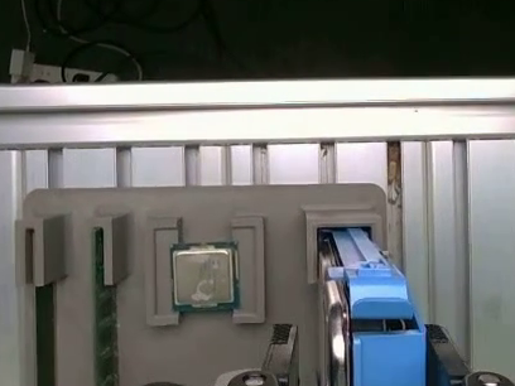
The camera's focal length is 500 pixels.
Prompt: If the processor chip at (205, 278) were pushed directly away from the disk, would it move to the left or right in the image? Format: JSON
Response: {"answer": "left"}

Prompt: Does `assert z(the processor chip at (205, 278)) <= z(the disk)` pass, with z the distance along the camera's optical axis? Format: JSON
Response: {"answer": "no"}

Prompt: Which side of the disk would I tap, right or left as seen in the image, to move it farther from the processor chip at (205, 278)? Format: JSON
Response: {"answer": "left"}

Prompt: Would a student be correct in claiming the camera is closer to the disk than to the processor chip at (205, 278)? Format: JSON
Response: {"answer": "yes"}

